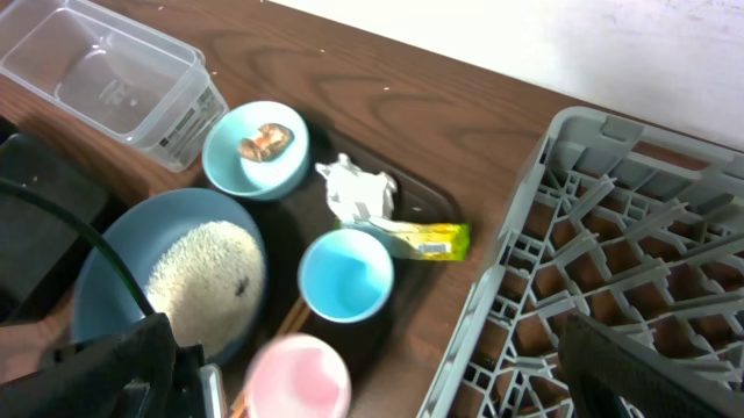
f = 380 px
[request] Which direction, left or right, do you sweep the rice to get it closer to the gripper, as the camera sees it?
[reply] Right
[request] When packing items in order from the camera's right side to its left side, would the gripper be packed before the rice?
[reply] Yes
